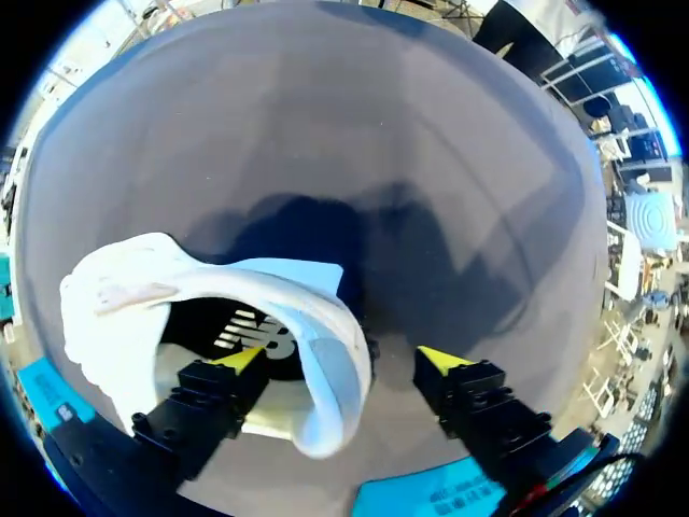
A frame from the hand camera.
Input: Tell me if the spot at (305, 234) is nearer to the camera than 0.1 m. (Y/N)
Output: N
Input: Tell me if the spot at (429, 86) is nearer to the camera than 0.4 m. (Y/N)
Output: Y
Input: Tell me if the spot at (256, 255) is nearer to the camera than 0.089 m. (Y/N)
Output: N
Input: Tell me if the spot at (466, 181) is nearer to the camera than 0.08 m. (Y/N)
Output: N
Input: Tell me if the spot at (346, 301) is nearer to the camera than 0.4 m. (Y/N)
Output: Y
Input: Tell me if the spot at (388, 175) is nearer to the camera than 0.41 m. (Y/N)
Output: Y
